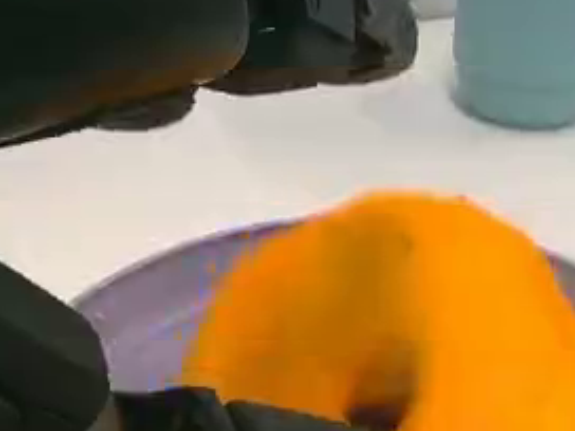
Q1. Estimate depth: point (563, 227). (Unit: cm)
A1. Approx. 33.6 cm.

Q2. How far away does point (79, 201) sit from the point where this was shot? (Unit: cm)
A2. Approx. 36.6 cm.

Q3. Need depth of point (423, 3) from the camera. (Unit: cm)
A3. Approx. 52.0 cm.

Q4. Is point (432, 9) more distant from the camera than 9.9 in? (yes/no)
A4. Yes.

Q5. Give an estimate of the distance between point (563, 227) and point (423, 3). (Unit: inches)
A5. Approx. 9.0 in.

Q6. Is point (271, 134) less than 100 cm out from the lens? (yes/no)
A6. Yes.

